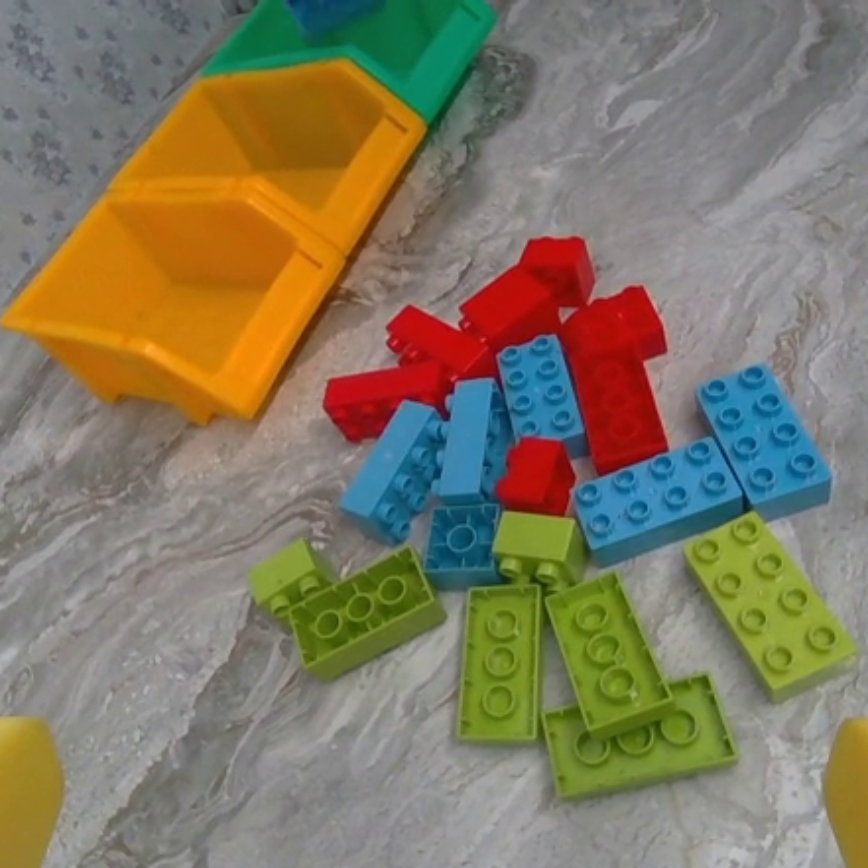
If the lime green lego at (794, 640) tows the lime green brick at (500, 697) behind it, which way is the pair heading in the image, left or right? -> Right
Suppose the lime green lego at (794, 640) and the lime green brick at (500, 697) swapped spots. In the image, which side of the lime green lego at (794, 640) would the lime green brick at (500, 697) then be on: right or left? -> Right
If the gripper slid straight sideways into the blue brick at (780, 467), which side of the blue brick at (780, 467), as the camera sees it, would take the hit, left or right? -> Left
